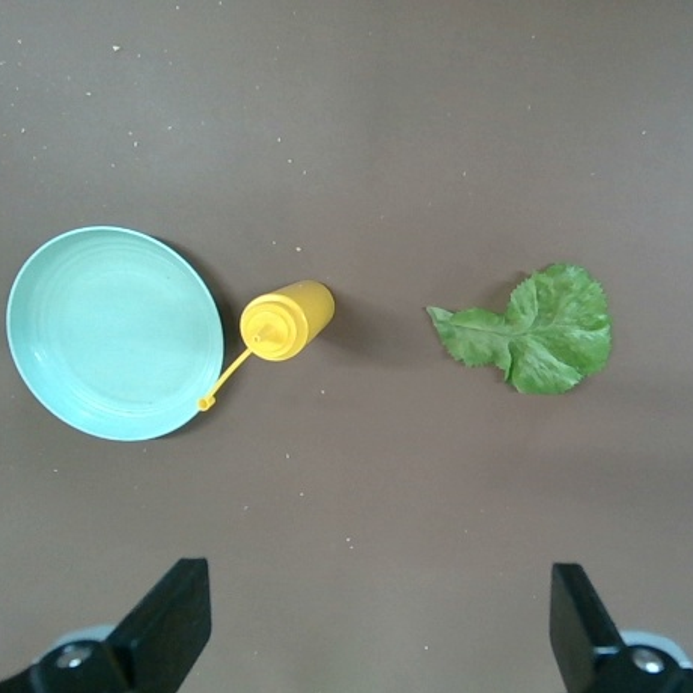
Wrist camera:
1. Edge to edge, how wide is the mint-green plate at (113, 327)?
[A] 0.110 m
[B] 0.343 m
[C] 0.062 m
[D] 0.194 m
[D]
